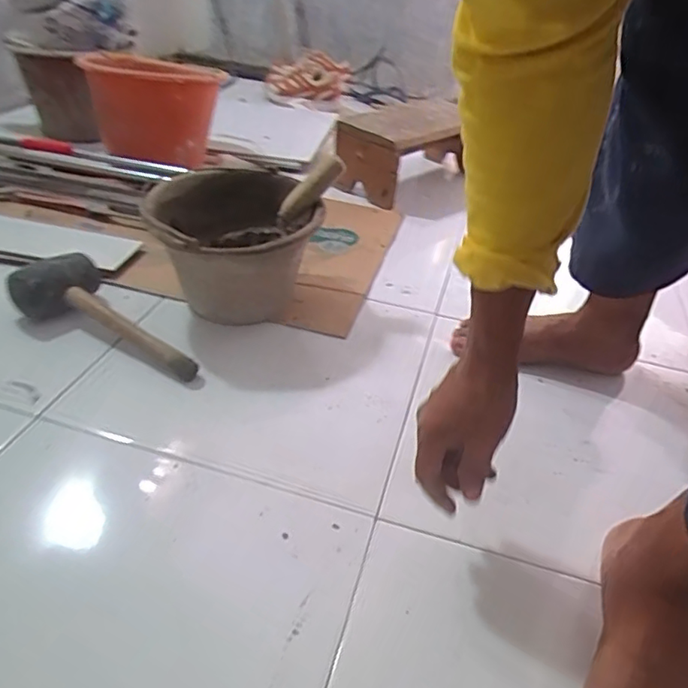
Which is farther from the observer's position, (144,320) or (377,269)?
(377,269)

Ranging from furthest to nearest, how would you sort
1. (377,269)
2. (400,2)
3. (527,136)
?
(400,2) → (377,269) → (527,136)

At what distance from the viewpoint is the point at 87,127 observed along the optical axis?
1.29 meters

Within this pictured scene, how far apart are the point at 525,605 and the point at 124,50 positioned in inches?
54.60

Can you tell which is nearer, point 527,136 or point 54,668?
point 527,136

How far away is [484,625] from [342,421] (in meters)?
0.28

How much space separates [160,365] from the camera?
72.8cm

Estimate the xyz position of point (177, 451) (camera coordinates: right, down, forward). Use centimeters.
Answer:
(-18.7, 12.1, 64.6)

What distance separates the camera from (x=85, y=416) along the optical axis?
664mm

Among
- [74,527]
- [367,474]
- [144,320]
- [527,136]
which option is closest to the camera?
[527,136]

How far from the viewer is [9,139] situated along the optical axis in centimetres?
139.2

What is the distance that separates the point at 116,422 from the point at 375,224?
2.101ft

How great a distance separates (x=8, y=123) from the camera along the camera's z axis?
140.8 cm

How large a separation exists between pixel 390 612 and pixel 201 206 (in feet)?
2.08

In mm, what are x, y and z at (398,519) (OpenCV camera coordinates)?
(55, 178, 583)

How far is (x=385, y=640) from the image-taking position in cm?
49.0

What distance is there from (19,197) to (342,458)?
0.89 metres

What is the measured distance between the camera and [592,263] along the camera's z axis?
0.68 metres

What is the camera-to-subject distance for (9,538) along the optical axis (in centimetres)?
54.8

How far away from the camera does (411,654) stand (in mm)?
485

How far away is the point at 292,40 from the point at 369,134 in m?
1.14

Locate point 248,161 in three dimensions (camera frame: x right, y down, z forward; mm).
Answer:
(-224, -428, 1345)

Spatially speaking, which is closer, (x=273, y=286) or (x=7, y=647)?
(x=7, y=647)
